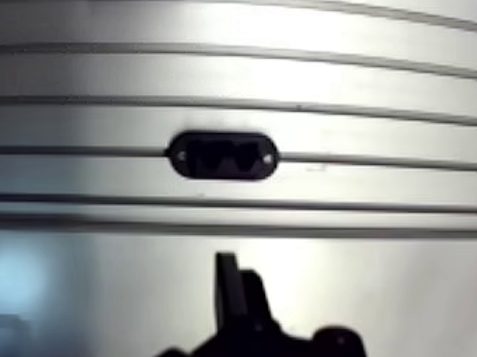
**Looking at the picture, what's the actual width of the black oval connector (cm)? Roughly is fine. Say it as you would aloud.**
four centimetres

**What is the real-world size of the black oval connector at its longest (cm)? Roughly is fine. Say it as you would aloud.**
eleven centimetres

